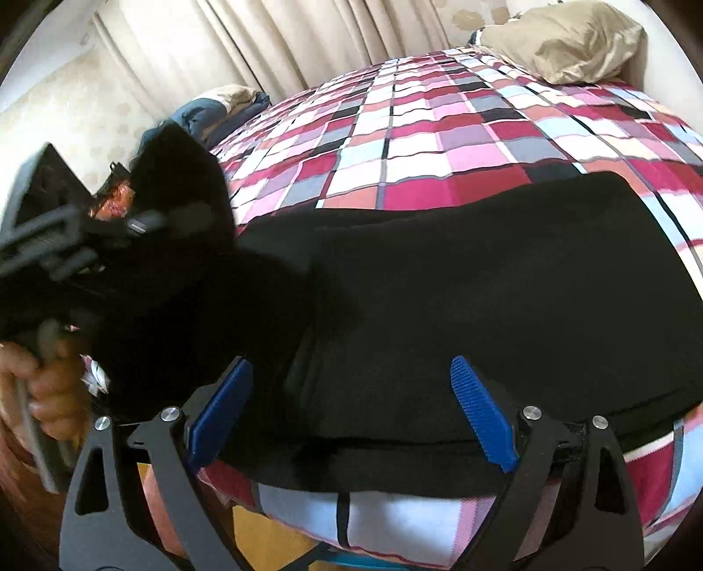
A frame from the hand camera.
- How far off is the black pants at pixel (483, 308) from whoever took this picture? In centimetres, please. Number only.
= 12.5
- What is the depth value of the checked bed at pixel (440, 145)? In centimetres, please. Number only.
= 27.6
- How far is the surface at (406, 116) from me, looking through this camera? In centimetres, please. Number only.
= 37.8
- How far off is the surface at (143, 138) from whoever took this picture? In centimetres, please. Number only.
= 141.4
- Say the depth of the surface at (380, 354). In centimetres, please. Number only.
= 13.1
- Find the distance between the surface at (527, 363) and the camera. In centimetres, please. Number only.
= 10.1
